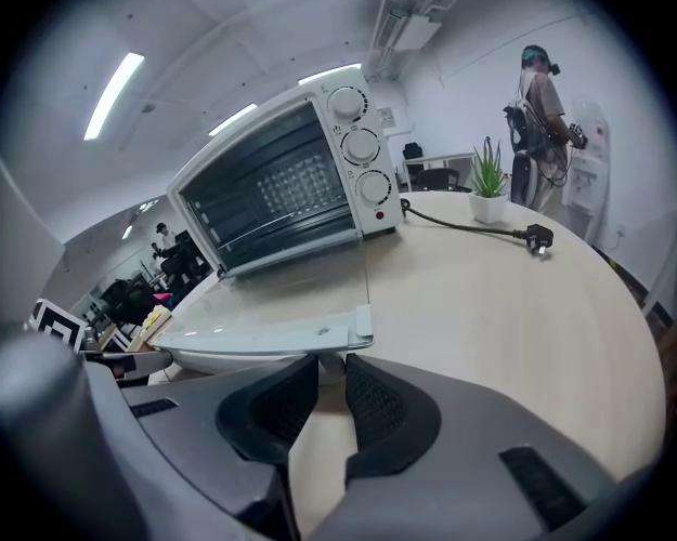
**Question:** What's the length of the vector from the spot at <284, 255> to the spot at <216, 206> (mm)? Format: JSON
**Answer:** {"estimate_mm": 240}

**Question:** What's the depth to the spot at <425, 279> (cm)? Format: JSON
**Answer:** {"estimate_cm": 17.1}

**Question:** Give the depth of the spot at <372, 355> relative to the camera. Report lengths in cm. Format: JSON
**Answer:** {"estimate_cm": 12.3}

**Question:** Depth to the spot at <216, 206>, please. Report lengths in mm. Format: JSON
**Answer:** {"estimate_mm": 335}

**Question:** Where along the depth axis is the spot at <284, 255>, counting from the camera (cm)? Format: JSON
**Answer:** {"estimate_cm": 30.8}

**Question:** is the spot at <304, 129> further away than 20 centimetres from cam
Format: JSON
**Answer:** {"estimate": true}

